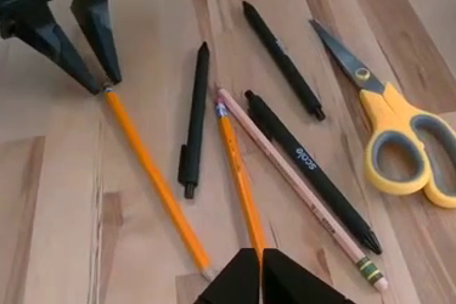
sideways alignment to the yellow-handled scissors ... 0.102 m to the right
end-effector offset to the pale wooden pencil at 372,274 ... 0.068 m to the right; 0.059 m down; 0.090 m forward
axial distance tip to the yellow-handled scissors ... 0.165 m
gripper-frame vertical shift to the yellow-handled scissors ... 0.012 m up
